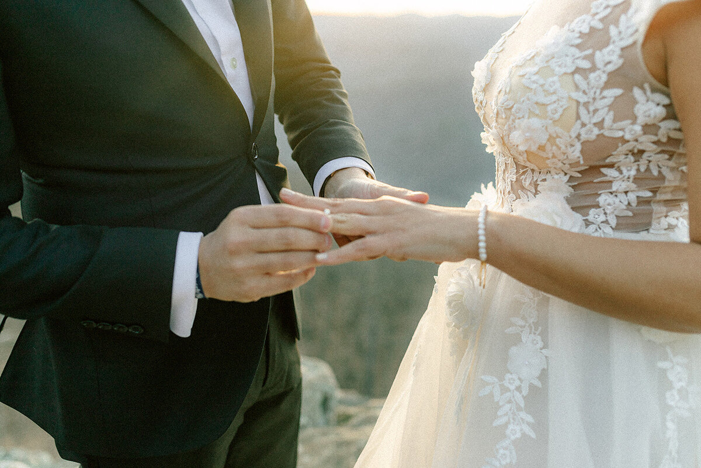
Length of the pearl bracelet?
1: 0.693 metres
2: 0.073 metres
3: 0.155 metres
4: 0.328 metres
2: 0.073 metres
